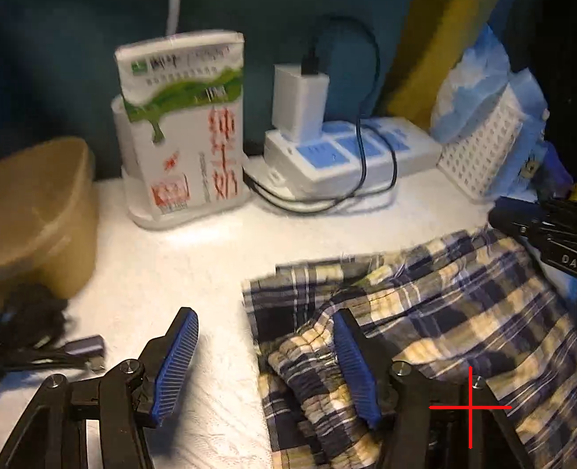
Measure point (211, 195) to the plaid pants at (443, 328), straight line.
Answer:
6.3 inches.
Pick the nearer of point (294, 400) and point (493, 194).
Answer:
Point (294, 400).
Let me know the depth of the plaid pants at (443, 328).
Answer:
4.9 inches.
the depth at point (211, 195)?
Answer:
6.7 inches.
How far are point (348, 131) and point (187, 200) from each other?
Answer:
6.2 inches.
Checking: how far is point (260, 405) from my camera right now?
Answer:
4.4 inches.
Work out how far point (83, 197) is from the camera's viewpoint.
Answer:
4.7 inches.
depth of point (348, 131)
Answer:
9.3 inches.
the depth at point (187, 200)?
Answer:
6.5 inches.
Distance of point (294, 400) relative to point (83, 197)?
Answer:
5.9 inches.
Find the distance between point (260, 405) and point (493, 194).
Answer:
11.9 inches.
